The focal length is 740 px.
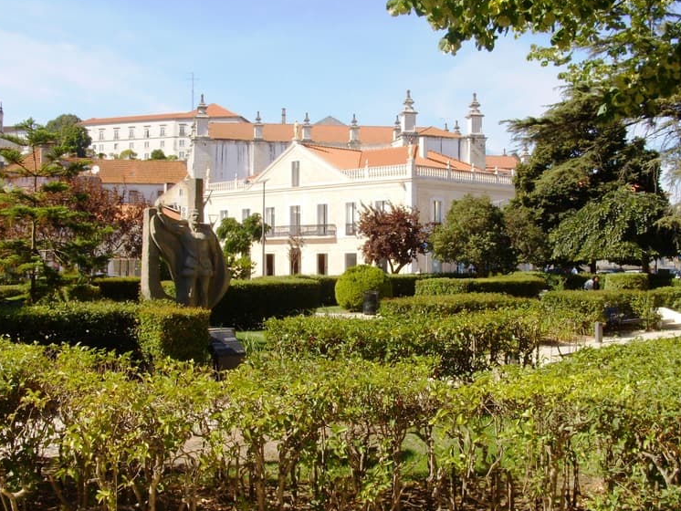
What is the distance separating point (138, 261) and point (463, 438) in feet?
121

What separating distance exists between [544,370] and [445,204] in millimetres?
39321

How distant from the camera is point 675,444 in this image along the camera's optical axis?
4.40 meters

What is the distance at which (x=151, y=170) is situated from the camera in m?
74.6

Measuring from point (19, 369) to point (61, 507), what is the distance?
102 centimetres

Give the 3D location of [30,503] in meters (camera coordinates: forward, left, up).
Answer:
(5.49, 2.33, -1.86)

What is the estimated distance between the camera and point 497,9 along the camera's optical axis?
269 inches

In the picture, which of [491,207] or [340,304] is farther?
[491,207]

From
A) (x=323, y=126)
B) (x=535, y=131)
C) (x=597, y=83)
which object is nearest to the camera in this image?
(x=597, y=83)

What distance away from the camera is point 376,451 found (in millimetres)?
5054

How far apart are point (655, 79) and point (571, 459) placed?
4.23m

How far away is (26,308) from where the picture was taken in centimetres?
1147

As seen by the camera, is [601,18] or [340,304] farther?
[340,304]

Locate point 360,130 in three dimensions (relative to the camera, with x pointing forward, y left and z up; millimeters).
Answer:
(74423, -1959, 12478)

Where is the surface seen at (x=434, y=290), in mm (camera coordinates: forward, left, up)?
(24399, -3079, -1159)

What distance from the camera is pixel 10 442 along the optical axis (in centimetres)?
487

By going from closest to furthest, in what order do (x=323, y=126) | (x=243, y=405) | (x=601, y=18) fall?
1. (x=243, y=405)
2. (x=601, y=18)
3. (x=323, y=126)

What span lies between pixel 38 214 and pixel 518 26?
10795 mm

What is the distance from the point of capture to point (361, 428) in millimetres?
4986

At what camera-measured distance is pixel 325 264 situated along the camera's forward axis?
47.5 metres

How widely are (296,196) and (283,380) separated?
44.6 metres

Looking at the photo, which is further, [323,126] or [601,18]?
[323,126]

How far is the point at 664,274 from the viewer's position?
33.3 metres
